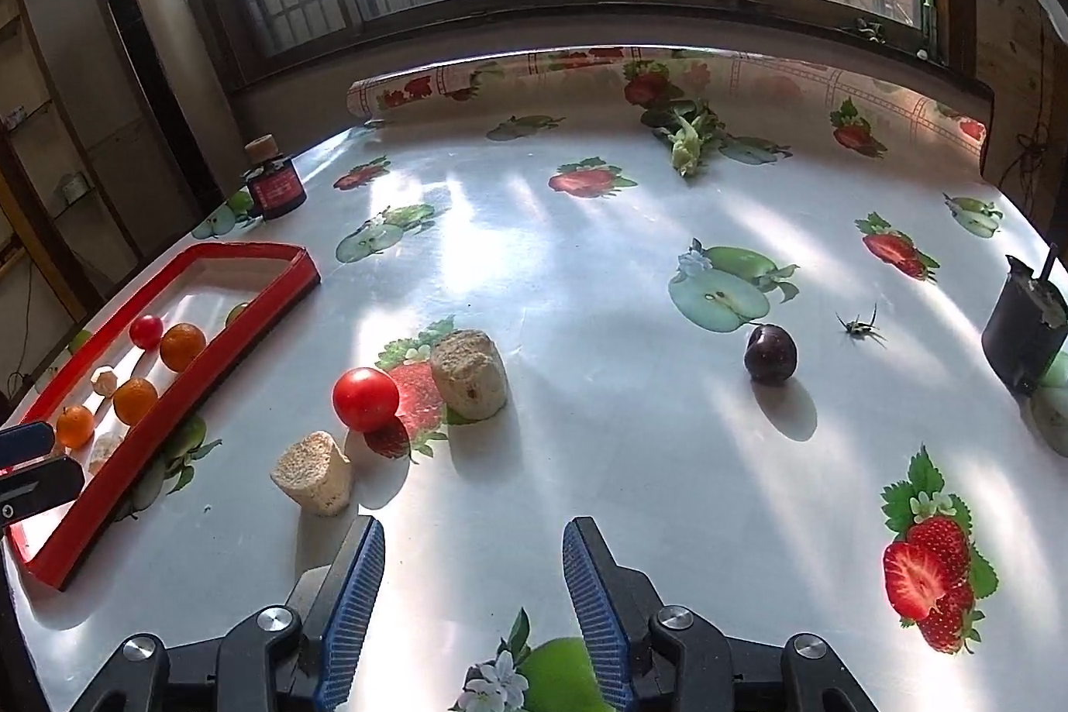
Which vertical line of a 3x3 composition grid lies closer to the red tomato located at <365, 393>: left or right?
left

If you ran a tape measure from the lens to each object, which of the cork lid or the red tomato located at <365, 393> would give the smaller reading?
the red tomato

